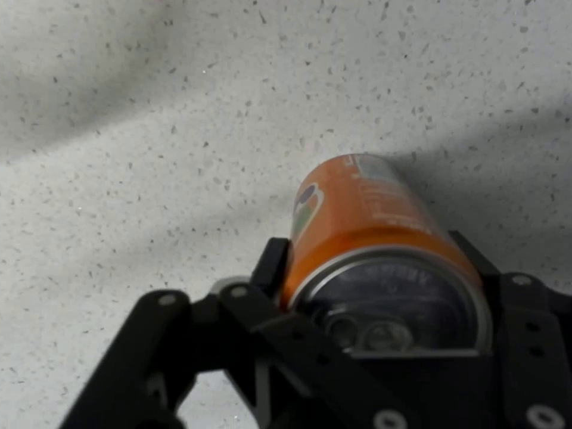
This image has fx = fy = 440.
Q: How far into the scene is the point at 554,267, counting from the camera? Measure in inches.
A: 8.6 inches
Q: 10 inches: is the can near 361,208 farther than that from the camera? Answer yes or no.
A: no
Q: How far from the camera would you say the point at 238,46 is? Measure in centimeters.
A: 19.3 centimeters
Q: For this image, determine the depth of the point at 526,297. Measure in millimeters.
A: 117 millimeters
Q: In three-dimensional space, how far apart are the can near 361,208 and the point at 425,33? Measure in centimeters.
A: 9.6 centimeters
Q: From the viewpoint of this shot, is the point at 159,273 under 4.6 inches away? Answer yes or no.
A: no
